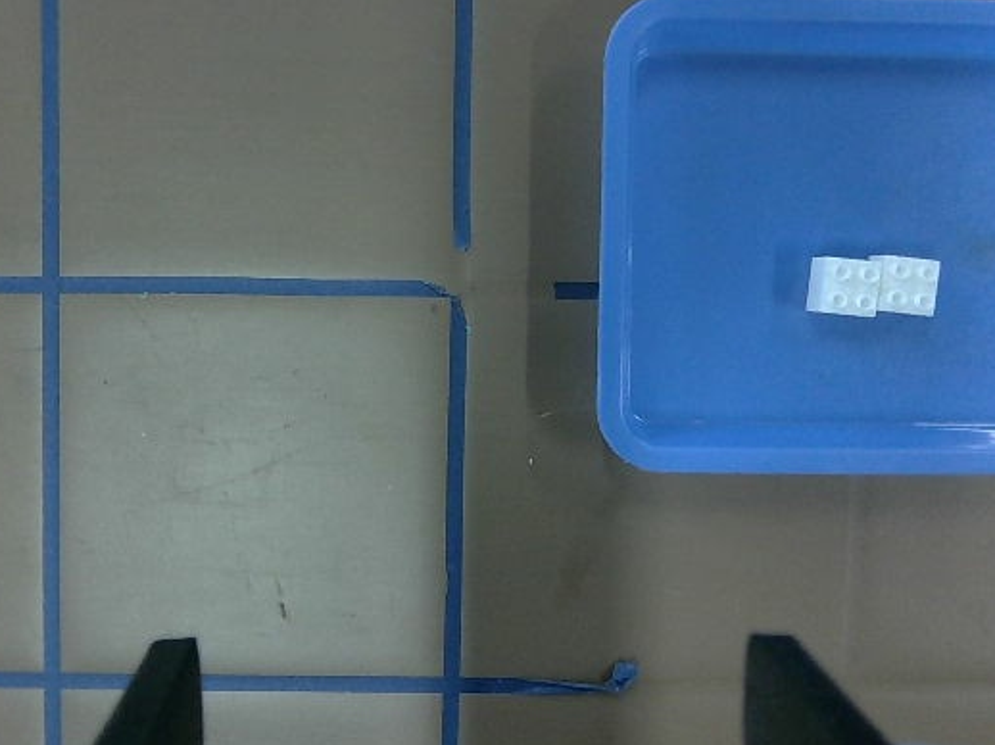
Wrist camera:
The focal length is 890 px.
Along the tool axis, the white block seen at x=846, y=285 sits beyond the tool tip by 35.3 centimetres.
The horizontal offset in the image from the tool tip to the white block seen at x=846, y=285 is 23.3 centimetres to the right.
